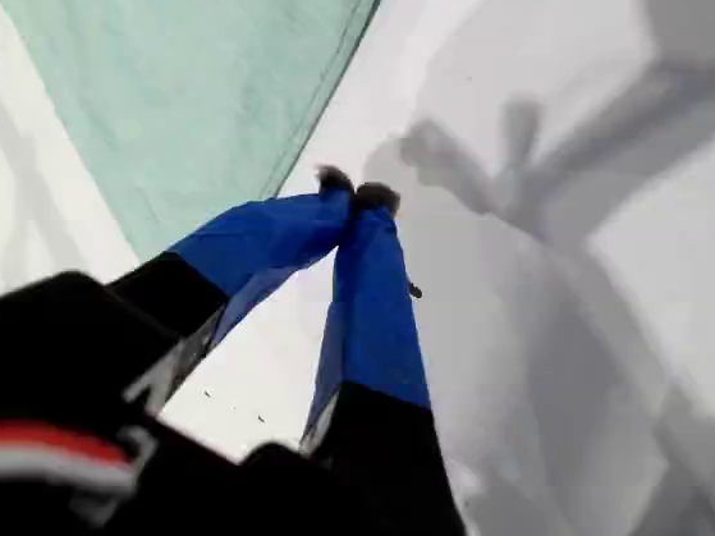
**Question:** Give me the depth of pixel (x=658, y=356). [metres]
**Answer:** 0.154 metres.

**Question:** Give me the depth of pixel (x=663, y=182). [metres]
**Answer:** 0.142 metres.

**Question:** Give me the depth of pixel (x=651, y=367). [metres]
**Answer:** 0.156 metres.

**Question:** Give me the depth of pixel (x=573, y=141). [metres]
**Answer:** 0.154 metres.

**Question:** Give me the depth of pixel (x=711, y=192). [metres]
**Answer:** 0.136 metres.

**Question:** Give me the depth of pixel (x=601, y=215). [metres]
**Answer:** 0.154 metres.

